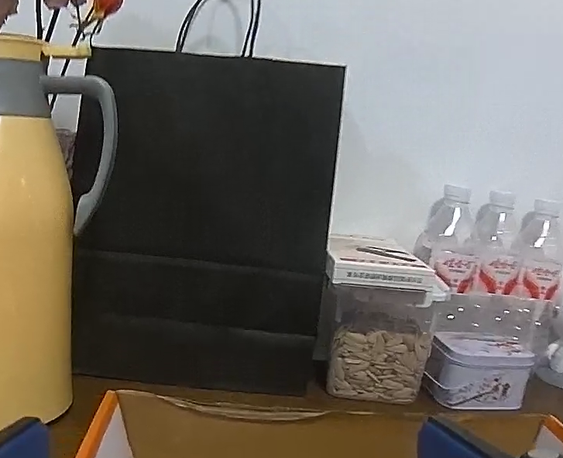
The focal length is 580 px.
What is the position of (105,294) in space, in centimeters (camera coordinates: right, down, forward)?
(-17.1, 6.2, 54.3)

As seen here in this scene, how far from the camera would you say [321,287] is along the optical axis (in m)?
0.555

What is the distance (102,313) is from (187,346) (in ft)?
0.296

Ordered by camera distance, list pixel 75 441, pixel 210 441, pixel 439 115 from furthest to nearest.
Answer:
pixel 439 115, pixel 75 441, pixel 210 441

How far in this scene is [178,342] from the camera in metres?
0.552

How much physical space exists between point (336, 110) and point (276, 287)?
177mm

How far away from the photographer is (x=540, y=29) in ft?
2.156

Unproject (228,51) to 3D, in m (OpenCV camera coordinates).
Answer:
(-0.058, -0.201, 0.630)

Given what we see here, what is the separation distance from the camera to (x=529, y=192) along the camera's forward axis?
686mm

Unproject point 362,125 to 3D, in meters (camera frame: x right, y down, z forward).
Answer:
(0.093, -0.119, 0.657)

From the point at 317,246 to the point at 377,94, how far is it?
0.215 metres

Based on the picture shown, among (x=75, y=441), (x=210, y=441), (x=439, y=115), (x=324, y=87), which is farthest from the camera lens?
(x=439, y=115)

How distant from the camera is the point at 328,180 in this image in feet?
1.783

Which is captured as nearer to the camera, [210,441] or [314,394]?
[210,441]

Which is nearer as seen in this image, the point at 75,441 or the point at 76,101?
the point at 75,441

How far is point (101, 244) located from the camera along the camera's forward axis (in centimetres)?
54.2

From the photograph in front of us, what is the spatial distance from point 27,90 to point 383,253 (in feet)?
1.190

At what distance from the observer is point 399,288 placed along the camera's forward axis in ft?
1.720

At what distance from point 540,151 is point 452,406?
340 millimetres

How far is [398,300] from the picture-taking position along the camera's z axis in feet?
1.770

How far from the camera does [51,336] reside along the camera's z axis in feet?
1.412

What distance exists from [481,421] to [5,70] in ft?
1.450
